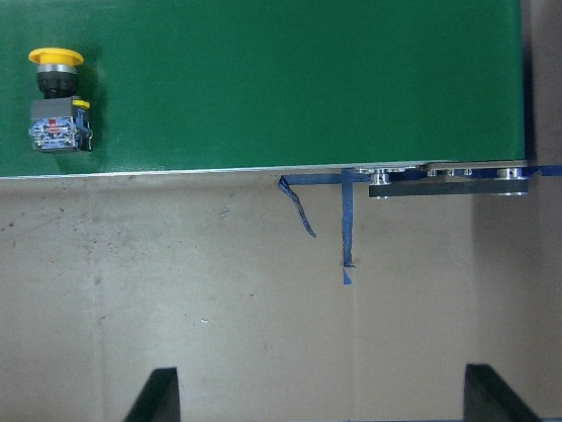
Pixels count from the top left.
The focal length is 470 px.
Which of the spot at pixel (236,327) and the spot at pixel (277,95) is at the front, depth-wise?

The spot at pixel (277,95) is nearer the lens.

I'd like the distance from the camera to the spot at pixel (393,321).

Maybe 0.454 metres.

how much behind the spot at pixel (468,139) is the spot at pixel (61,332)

Depth difference is 0.094 metres.

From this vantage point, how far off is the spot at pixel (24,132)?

It's roughly 0.393 metres from the lens.

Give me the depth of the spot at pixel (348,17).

0.376 metres from the camera.

